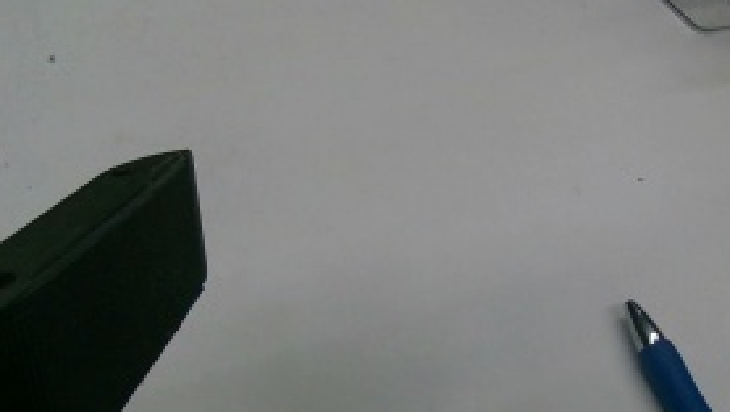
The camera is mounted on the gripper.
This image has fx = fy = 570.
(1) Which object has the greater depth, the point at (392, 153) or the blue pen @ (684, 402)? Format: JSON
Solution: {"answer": "point at (392, 153)"}
